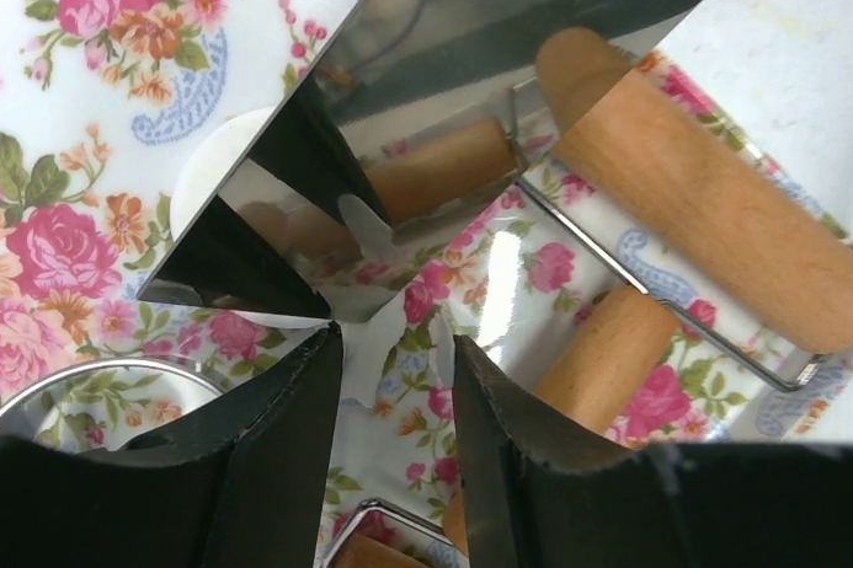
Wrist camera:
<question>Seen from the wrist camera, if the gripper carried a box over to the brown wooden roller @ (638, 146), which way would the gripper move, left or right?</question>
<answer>right</answer>
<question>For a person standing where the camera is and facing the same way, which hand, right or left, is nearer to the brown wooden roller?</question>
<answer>right</answer>
